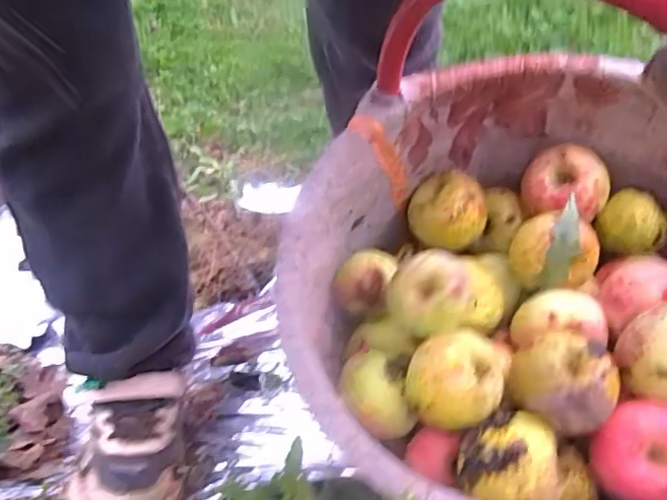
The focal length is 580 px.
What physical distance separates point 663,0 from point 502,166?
1.090 feet

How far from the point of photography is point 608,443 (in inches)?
15.07

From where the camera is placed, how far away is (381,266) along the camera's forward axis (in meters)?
0.503

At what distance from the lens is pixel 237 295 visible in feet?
2.709

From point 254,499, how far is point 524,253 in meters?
0.296

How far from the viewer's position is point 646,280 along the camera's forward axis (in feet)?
1.477

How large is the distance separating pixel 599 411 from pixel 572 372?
30 mm

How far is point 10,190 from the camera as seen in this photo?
1.426 feet

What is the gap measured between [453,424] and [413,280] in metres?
0.107

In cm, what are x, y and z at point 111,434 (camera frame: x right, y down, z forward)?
(-20.5, 17.0, 52.2)

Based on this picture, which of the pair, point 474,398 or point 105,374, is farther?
point 105,374

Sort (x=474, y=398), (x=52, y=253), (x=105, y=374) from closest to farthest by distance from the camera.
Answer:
(x=474, y=398) → (x=52, y=253) → (x=105, y=374)

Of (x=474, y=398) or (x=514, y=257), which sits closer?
(x=474, y=398)

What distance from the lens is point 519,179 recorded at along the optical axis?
22.41 inches

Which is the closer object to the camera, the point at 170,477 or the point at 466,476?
the point at 466,476

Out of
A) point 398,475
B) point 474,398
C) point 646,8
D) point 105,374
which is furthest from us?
point 105,374

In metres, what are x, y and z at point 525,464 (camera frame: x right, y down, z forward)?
(0.117, 0.131, 0.344)

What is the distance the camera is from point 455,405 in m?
0.378

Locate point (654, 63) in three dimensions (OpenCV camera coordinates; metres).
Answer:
(0.129, -0.074, 0.246)

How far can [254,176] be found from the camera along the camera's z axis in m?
1.108

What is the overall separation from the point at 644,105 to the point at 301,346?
33.8 cm

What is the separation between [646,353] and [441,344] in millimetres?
144

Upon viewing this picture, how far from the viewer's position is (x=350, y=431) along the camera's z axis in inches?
13.89
